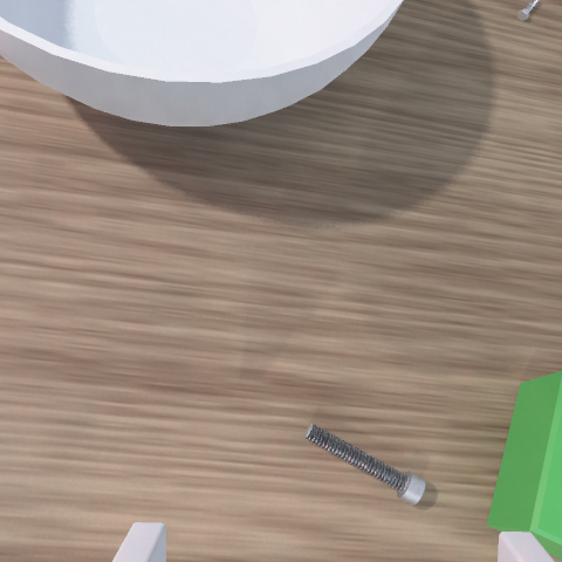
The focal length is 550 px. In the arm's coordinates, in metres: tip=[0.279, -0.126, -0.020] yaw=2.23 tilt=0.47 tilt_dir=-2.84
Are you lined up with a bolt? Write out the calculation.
Bolt: at (370, 465)
Going straight down, the gripper lands at: (286, 531)
Gap right in the image ≈ 0.026 m
Gap up in the image ≈ 0.020 m
Image right, in the arm's axes = (cos(yaw), sin(yaw)) = (cos(2.23), sin(2.23)) = (-0.612, 0.790)
Image up, in the arm's axes = (-sin(yaw), cos(yaw)) = (-0.790, -0.612)
Move = gap right × image right + gap up × image up = 0.026 × (-0.612, 0.790) + 0.020 × (-0.790, -0.612) = (-0.032, 0.008) m
Target = tip + move = (0.279, -0.126) + (-0.032, 0.008) = (0.247, -0.118) m
Distance to move = √((-0.032)² + 0.008²) = 0.033 m
Lined up (within 0.02 m)? 0.033 ≥ 0.02, so no
